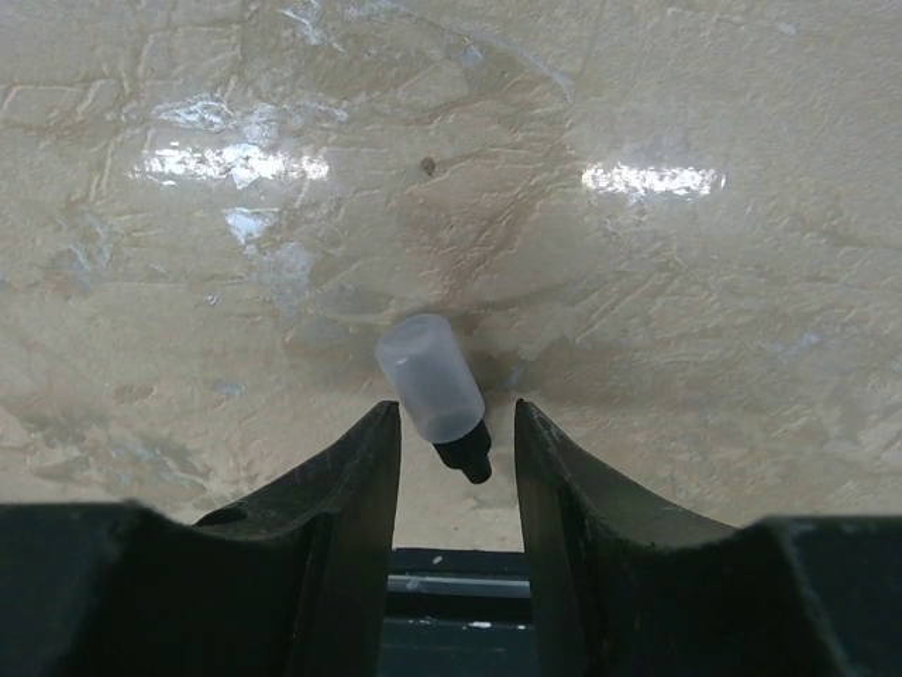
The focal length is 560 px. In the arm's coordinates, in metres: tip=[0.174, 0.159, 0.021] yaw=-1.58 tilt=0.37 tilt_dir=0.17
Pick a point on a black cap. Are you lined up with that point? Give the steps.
Black cap: at (465, 454)
Spot straight below the gripper: (457, 413)
Error right in the image ≈ 0.002 m
Error up in the image ≈ -0.015 m
Image right, in the arm's axes = (cos(yaw), sin(yaw)) = (cos(-1.58), sin(-1.58)) = (-0.009, -1.000)
Image up, in the arm's axes = (-sin(yaw), cos(yaw)) = (1.000, -0.009)
Move = error right × image right + error up × image up = 0.002 × (-0.009, -1.000) + (-0.015) × (1.000, -0.009) = (-0.015, -0.002) m
New position = tip + move = (0.174, 0.159) + (-0.015, -0.002) = (0.159, 0.157) m
Length of the move = √((-0.015)² + (-0.002)²) = 0.015 m
Lined up (within 0.02 m)? 0.015 < 0.02, so yes
